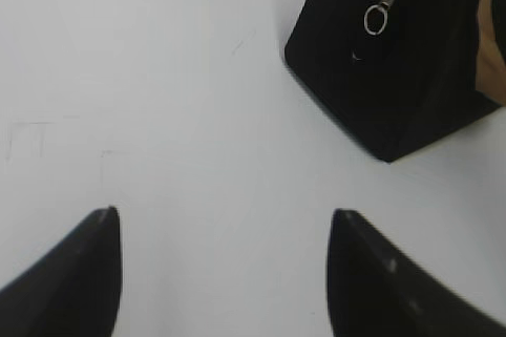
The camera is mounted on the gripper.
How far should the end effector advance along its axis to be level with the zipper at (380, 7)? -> ~0.271 metres
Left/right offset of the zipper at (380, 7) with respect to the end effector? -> right by 0.113 metres
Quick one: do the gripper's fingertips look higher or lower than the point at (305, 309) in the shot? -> higher
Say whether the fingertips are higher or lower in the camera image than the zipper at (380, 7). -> lower
